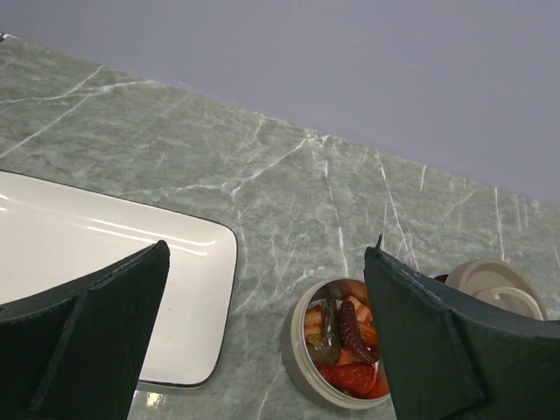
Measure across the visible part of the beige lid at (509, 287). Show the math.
Actual size ≈ 8.9 cm
Edge pixels: (458, 266), (540, 301)
Size in the image = √((540 − 458)² + (301 − 266)²) = 89 px
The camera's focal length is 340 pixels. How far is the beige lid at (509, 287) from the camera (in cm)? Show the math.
Depth = focal length × actual size / size in the image = 340 × 8.9 / 89 = 34.0 cm
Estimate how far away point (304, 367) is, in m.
0.289
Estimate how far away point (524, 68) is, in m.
0.432
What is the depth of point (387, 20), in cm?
39.9
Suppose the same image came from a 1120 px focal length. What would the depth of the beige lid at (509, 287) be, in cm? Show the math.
Depth = focal length × actual size / size in the image = 1120 × 8.9 / 89 = 112.0 cm
